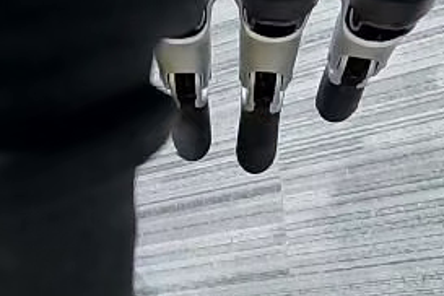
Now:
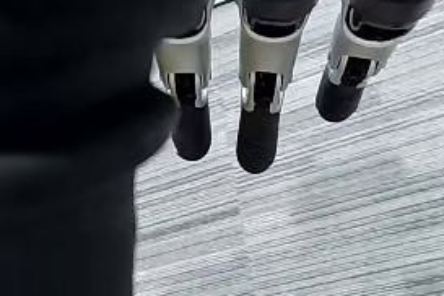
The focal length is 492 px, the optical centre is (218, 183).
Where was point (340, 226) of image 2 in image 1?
[383, 211]
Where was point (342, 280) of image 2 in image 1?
[381, 265]
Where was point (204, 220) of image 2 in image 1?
[243, 194]
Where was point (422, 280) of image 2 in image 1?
out of view
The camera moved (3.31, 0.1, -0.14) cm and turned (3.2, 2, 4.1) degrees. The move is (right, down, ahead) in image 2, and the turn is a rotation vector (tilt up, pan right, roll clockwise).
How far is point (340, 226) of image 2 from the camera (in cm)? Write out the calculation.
Match in image 1: (383, 211)
Lens distortion: small
With the camera's turn undone = (383, 211) rotated by (-3.2, -2, -4.1) degrees = (367, 227)
Shift in x = 367 - 340 = 27 px
Pixels from centre = 367 - 218 = 149 px
Depth = (focal length * move right - pixels from centre * move ahead) / shift = (492 * 3.31 - 149 * (-0.14)) / 27 = (1628.52 - (-20.86)) / 27 = 1649.38 / 27 = 61.1 cm
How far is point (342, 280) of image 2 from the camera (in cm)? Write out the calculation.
Match in image 1: (381, 265)
Lens distortion: small
With the camera's turn undone = (381, 265) rotated by (-3.2, -2, -4.1) degrees = (370, 281)
Shift in x = 370 - 342 = 28 px
Pixels from centre = 370 - 218 = 152 px
Depth = (focal length * move right - pixels from centre * move ahead) / shift = (492 * 3.31 - 152 * (-0.14)) / 28 = (1628.52 - (-21.28)) / 28 = 1649.8 / 28 = 58.9 cm
